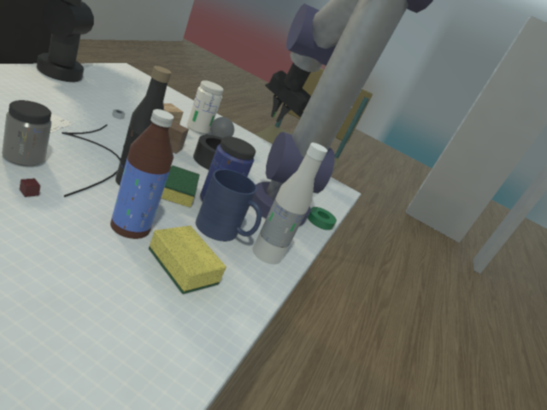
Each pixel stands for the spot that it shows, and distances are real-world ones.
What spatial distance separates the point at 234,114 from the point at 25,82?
2.871m

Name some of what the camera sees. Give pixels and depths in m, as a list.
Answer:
- bottle (144, 178): 0.638 m
- cube (29, 187): 0.669 m

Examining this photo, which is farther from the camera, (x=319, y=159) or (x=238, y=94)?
(x=238, y=94)

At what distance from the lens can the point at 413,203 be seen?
3.372m

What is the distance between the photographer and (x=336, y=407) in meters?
1.505

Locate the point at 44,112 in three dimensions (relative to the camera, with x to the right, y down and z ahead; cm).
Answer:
(-38.8, -15.8, 72.5)

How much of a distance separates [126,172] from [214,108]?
1.810 feet

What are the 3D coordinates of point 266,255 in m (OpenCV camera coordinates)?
(-0.013, 0.092, 0.776)

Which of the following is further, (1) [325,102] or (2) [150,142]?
(1) [325,102]

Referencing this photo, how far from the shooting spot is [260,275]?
0.743 m

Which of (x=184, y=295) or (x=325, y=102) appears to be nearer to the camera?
(x=184, y=295)

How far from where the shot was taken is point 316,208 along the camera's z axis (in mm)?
1019

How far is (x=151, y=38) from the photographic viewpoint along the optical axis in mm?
4935

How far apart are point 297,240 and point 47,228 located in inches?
18.46

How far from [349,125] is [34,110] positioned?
5.905 feet

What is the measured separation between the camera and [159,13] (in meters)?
4.833

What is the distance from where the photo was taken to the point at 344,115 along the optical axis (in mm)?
830

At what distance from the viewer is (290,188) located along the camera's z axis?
72.4 cm
